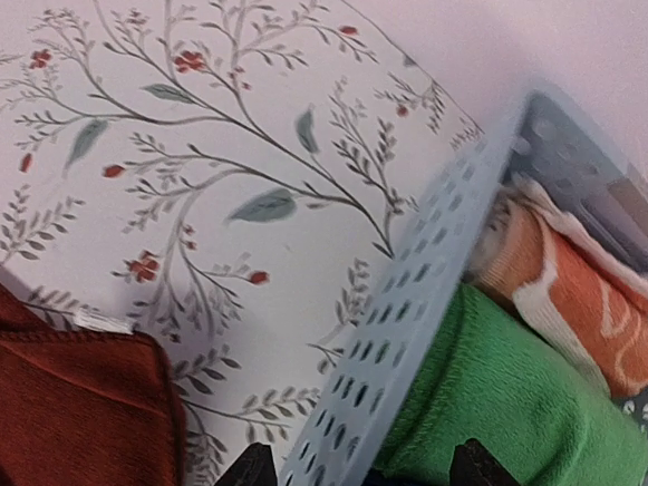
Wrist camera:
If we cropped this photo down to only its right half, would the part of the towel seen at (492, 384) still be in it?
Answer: Yes
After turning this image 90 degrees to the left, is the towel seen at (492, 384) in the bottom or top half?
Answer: Top
